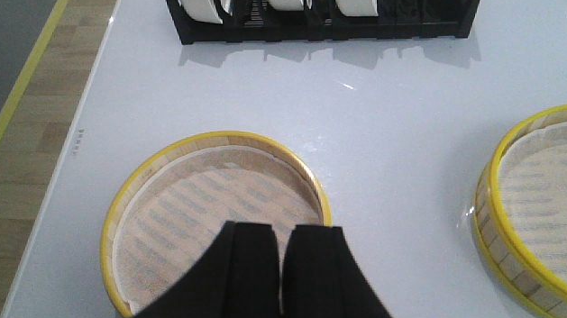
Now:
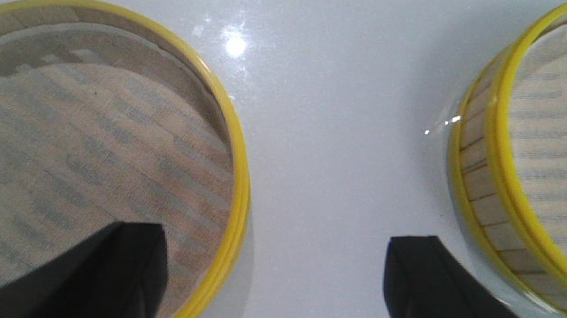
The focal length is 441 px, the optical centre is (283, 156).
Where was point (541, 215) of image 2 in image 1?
[538, 252]
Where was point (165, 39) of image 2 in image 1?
[280, 149]
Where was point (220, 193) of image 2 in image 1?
hidden
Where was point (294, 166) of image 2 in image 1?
[361, 229]
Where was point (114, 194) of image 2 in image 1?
hidden
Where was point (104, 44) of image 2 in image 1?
[242, 157]
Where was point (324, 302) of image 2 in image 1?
out of view
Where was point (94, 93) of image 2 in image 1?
[235, 185]
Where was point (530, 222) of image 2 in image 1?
[519, 246]
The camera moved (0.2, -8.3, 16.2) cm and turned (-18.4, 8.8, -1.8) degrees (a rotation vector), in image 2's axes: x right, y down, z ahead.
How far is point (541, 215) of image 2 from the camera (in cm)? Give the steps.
Same point in image 1: (538, 252)
Lens distortion: small
With the camera's turn undone = (538, 252) rotated by (18.4, -8.8, 1.8) degrees = (450, 113)
Shift in y = 113 − 215 = -102 px
Pixels from centre = 113 − 156 = -43 px
Depth = (focal length × move down − pixels from centre × move ahead) / shift = (441 × (-8.3) − (-43) × 16.2) / (-102) = (-3660.3 − (-696.6)) / (-102) = -2963.7 / (-102) = 29.1 cm
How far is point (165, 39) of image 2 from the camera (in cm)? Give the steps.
Same point in image 1: (280, 149)
Lens distortion: small
With the camera's turn undone = (280, 149) rotated by (18.4, -8.8, 1.8) degrees = (211, -1)
Shift in x = 211 − 165 = 46 px
Pixels from centre = 211 − 283 = -72 px
Depth = (focal length × move right − pixels from centre × move ahead) / shift = (441 × 0.2 − (-72) × 16.2) / 46 = (88.2 − (-1166.4)) / 46 = 1254.6 / 46 = 27.3 cm
